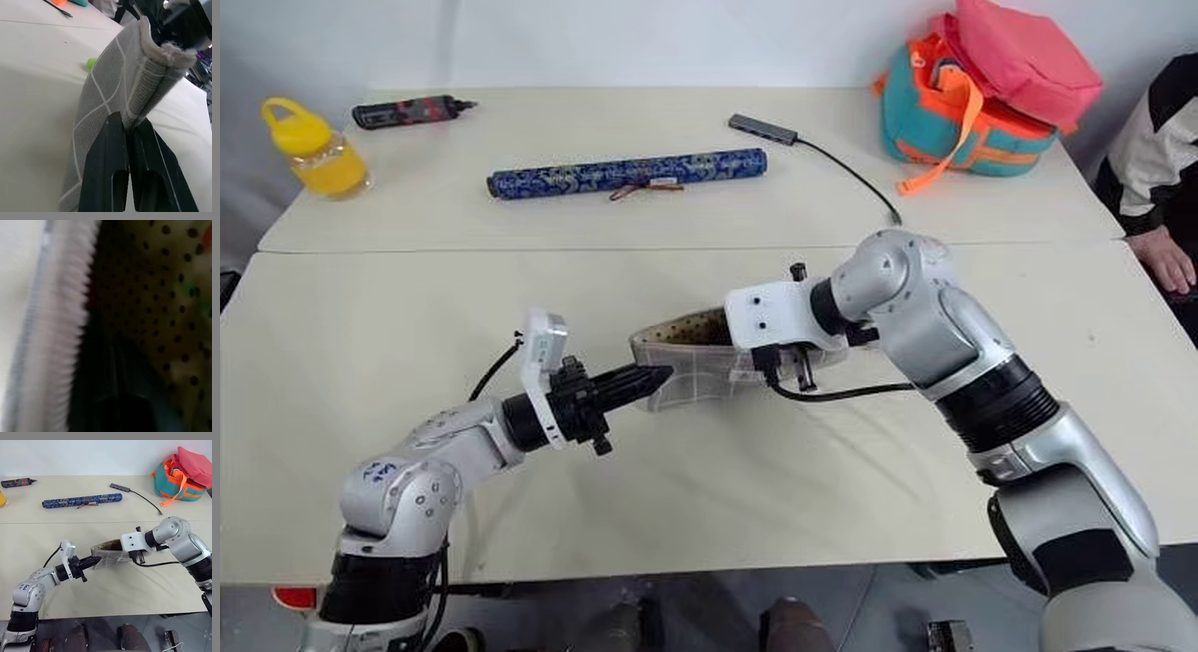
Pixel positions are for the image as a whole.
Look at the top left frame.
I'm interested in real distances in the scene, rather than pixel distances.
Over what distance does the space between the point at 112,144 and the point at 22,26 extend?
0.257 meters

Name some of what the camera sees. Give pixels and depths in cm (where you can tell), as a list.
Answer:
- folded grey fabric (110, 84): 12.2 cm
- light green marker (91, 63)

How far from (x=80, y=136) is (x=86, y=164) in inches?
2.47

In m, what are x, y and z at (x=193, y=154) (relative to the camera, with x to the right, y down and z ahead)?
(0.130, 0.073, 0.255)

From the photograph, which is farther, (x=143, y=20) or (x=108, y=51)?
(x=108, y=51)

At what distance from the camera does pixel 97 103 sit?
0.410 ft

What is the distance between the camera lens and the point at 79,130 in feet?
0.425

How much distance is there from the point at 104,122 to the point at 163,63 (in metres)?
0.035

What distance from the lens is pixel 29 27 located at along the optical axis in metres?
0.259

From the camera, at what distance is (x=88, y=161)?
63 millimetres

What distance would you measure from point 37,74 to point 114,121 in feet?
0.489

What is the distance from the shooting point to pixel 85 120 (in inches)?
5.03

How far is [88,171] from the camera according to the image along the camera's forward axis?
61 millimetres

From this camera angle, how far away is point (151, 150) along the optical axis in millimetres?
62

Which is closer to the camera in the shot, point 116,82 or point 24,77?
point 116,82

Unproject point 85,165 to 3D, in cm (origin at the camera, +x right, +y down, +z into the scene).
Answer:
(-0.7, 2.2, 6.2)

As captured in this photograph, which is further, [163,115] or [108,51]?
[163,115]

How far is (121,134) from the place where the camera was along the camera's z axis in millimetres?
67
